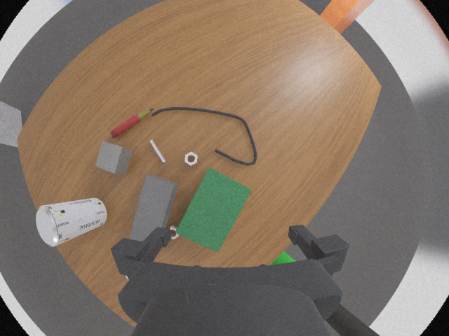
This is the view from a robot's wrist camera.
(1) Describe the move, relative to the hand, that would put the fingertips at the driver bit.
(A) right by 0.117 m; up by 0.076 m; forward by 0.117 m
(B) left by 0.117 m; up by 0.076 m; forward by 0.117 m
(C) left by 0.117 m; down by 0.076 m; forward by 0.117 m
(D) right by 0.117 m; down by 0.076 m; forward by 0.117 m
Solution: B
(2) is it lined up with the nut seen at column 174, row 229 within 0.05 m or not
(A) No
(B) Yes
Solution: A
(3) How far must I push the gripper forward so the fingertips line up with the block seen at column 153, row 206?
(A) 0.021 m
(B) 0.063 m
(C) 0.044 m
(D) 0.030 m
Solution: B
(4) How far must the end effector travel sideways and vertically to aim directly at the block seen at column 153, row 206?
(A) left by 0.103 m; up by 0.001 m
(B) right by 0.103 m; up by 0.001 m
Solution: A
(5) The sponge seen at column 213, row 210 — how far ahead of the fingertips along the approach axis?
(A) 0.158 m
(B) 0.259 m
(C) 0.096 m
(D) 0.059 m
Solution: C
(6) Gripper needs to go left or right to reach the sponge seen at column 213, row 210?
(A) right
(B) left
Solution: B
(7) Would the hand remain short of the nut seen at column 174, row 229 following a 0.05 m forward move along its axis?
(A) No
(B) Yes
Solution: B
